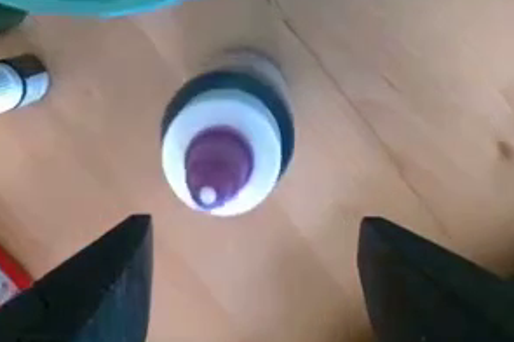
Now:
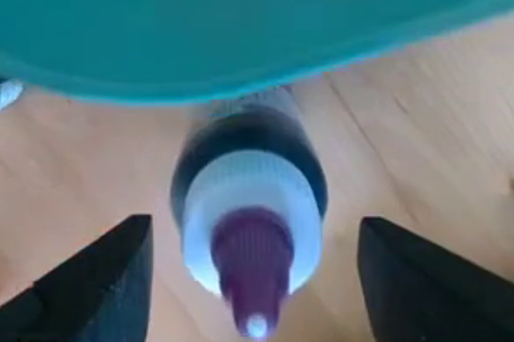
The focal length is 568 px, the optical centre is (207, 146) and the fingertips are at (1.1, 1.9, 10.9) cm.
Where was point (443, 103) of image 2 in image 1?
[428, 77]
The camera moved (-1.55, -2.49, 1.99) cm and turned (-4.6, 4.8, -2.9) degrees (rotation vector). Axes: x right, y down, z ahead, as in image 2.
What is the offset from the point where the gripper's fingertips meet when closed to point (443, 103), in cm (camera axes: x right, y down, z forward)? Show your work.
Match in image 1: (428, 77)
Lens distortion: small
Corrected for the turn = (428, 77) rotated by (4.6, -4.8, 2.9) degrees = (381, 43)
Parallax in x = 381 - 443 = -62 px
Pixels from centre = 381 - 207 = 174 px
Depth = (focal length × move right - pixels from centre × move ahead) / parallax = (568 × (-1.55) - 174 × 1.99) / (-62) = (-880.4 - 346.26) / (-62) = -1226.66 / (-62) = 19.8 cm
Right of the camera = (x - centre x) × depth / focal length = (443 - 207) × 19.8 / 568 = 8.2 cm
Down from the camera = (y - centre y) × depth / focal length = (103 - 146) × 19.8 / 568 = -1.5 cm
From the fingertips = (right, down, depth) - fingertips = (8.2, -1.5, 19.8) - (1.1, 1.9, 10.9) = (7.1, -3.4, 8.9) cm
Between the fingers? no
